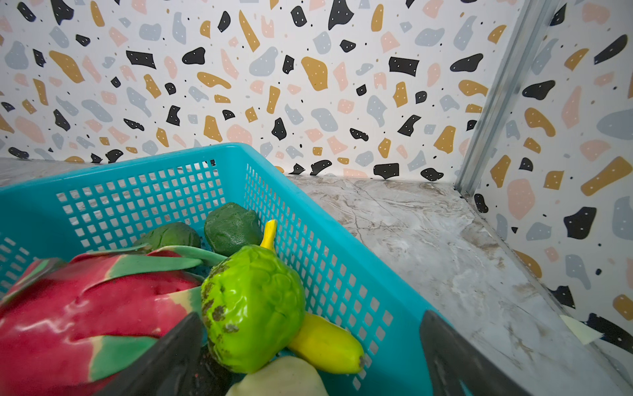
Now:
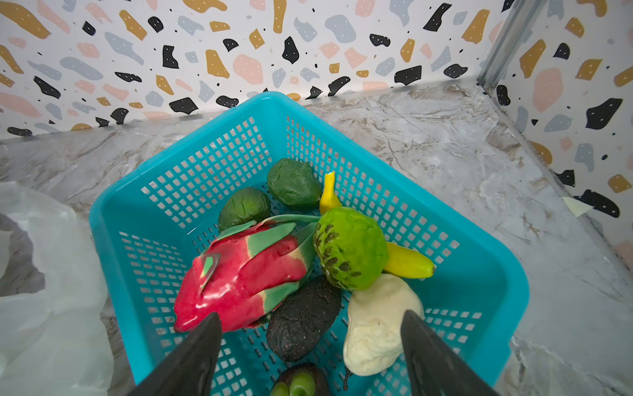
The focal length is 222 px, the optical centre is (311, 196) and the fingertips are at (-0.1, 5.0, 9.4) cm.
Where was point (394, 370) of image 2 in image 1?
out of view
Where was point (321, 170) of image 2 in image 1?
[266, 220]
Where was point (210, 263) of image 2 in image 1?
[40, 268]
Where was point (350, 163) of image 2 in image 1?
[294, 215]
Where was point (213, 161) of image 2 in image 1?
[157, 190]
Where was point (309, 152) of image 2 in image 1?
[261, 203]
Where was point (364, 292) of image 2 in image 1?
[251, 377]
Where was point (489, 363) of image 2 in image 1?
out of view
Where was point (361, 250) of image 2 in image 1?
[247, 292]
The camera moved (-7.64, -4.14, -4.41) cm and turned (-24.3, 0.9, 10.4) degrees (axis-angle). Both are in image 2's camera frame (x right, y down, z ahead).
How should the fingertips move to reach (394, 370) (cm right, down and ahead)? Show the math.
Match in image 1: out of view, so can't triangulate
Depth by eye ~ 19.6 cm
Right of the camera ~ 7.4 cm
Down from the camera ~ 14.5 cm
From the fingertips = (right, down, depth) - fingertips = (7.4, 14.5, 19.6) - (-0.1, 5.0, 9.4) = (7.5, 9.5, 10.2) cm
Between the fingers? no
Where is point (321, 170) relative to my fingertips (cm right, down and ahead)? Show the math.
Match in image 1: (266, 220)
Lens distortion: small
With the camera's turn undone = (266, 220) rotated by (24.3, -0.9, -10.4) degrees = (257, 132)
Disparity in x = 257 - 321 = -64 px
Pixels from centre = 257 - 311 = -54 px
Depth = (focal length * move right - pixels from centre * move ahead) / disparity = (222 * (-7.64) - (-54) * (-4.41)) / (-64) = (-1696.08 - 238.14) / (-64) = -1934.22 / (-64) = 30.2 cm
Right of the camera ~ 1.3 cm
Down from the camera ~ -3.2 cm
From the fingertips = (right, down, depth) - fingertips = (1.3, -3.2, 30.2) - (-0.1, 5.0, 9.4) = (1.4, -8.2, 20.8) cm
Between the fingers? no
